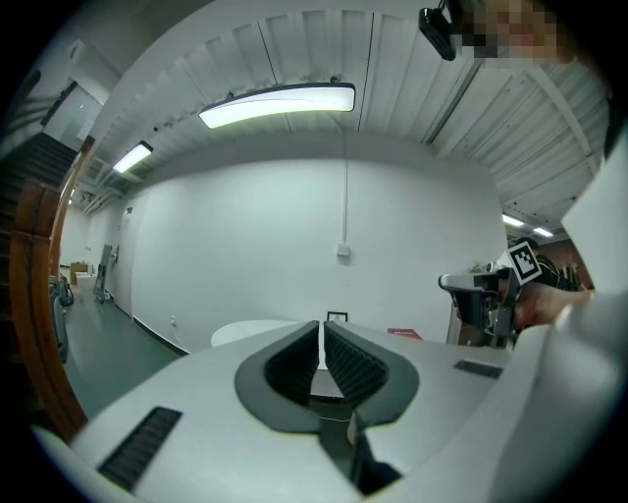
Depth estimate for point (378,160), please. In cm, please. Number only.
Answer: 121.2
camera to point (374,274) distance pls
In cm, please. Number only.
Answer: 107.9
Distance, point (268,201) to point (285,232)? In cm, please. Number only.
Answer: 33.7
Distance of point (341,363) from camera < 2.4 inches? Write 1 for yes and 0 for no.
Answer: 0
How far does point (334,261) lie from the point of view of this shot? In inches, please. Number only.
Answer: 44.2
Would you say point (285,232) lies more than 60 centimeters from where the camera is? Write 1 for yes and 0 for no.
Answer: 1
